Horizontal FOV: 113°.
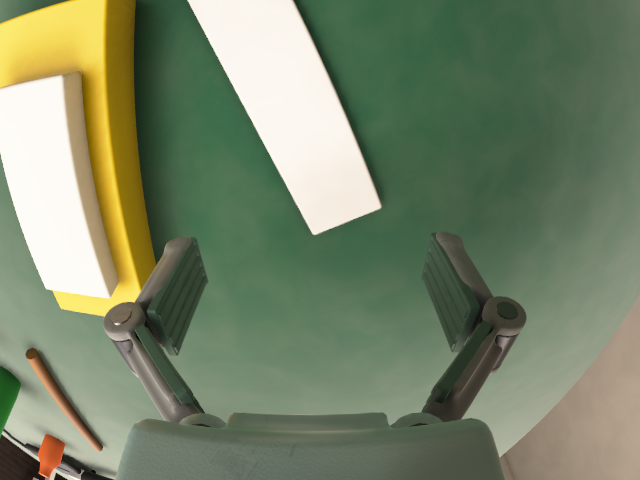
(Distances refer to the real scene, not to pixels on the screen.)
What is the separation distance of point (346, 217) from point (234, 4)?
0.146 meters

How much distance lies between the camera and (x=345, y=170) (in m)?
0.194

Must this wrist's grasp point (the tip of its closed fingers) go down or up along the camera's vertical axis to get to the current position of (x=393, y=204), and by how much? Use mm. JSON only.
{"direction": "up", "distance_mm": 32}

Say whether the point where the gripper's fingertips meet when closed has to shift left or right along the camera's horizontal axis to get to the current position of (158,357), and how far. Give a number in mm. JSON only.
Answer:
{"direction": "left", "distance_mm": 42}

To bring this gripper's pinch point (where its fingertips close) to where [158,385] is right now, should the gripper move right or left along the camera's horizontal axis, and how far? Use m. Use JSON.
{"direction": "left", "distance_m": 0.039}

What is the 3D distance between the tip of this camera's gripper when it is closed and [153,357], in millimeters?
77

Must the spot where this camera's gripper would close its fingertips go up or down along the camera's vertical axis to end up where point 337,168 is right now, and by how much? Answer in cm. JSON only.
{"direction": "up", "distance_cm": 5.0}

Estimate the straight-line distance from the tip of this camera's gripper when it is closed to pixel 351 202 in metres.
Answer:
0.080

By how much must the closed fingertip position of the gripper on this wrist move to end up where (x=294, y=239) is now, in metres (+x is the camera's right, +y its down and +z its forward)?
(-0.015, -0.008, 0.092)

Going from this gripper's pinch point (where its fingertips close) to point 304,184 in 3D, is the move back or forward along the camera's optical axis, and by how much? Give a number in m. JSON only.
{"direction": "forward", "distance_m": 0.061}

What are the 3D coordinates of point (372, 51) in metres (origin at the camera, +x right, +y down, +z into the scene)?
(0.030, -0.107, 0.162)

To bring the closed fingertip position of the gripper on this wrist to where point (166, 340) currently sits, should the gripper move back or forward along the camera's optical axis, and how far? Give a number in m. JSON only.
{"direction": "back", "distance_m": 0.036}

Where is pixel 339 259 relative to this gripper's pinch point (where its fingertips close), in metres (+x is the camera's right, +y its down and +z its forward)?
(0.017, 0.007, 0.104)

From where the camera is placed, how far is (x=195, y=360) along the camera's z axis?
0.985 feet

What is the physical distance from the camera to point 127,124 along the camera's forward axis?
0.159m

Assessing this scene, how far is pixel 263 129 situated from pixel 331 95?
0.140 feet

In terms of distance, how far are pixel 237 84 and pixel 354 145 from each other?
0.076 metres

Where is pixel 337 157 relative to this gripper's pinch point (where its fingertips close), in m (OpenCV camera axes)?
(0.013, -0.056, 0.052)

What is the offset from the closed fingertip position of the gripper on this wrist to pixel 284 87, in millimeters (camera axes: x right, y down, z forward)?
(-17, -90, 27)

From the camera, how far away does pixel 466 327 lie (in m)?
0.098
